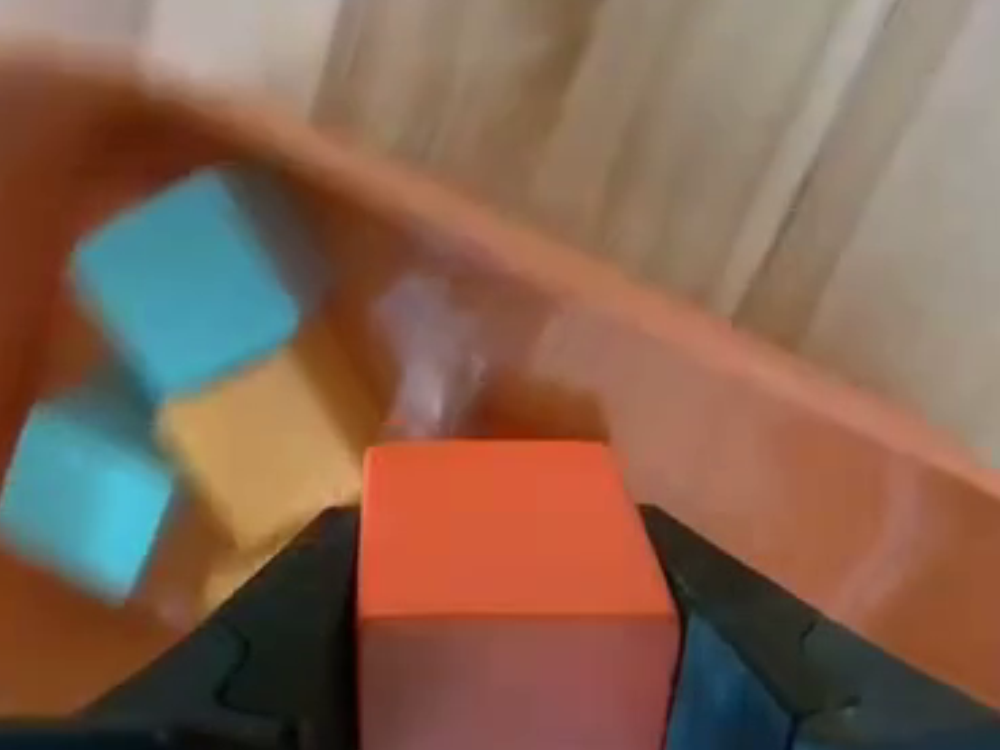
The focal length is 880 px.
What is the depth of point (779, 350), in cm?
17.4
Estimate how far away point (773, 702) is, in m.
0.064
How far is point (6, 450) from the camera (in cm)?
19.0
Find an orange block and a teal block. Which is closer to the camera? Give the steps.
Orange block: at (518, 618), depth ≈ 7.7 cm
Teal block: at (85, 502), depth ≈ 17.4 cm
Comparison: 7.7 < 17.4
Closer to the camera: orange block
